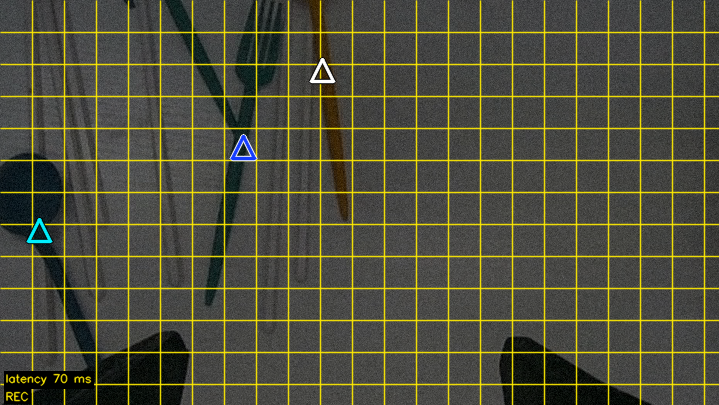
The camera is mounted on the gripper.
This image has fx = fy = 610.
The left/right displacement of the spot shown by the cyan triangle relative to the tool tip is 16.4 centimetres to the left.
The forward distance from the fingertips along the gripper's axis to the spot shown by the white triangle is 24.3 centimetres.
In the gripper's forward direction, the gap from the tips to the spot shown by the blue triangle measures 19.6 centimetres.
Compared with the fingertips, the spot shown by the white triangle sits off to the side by 2.1 centimetres to the left.
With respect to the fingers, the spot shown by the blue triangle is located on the left.
